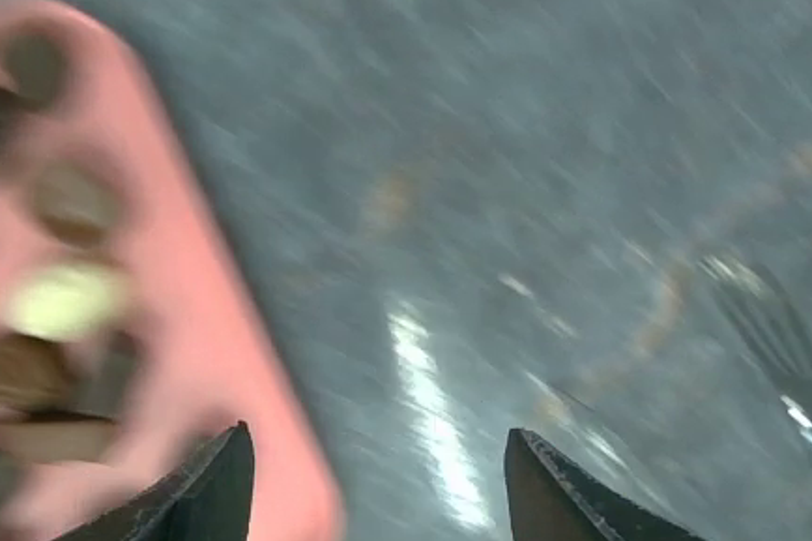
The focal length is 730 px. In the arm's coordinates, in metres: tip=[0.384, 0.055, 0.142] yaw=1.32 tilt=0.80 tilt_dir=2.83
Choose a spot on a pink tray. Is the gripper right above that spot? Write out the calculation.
Pink tray: at (214, 375)
Where the gripper would land: (360, 379)
Gap right in the image ≈ -0.051 m
Gap up in the image ≈ 0.003 m
Image right, in the arm's axes = (cos(yaw), sin(yaw)) = (cos(1.32), sin(1.32)) = (0.248, 0.969)
Image up, in the arm's axes = (-sin(yaw), cos(yaw)) = (-0.969, 0.248)
Move = gap right · image right + gap up · image up = -0.051 · (0.248, 0.969) + 0.003 · (-0.969, 0.248) = (-0.016, -0.049) m
Goal = tip + move = (0.384, 0.055) + (-0.016, -0.049) = (0.368, 0.006) m
Length of the move = √((-0.016)² + (-0.049)²) = 0.052 m
Lined up (within 0.02 m)? 0.052 ≥ 0.02, so no
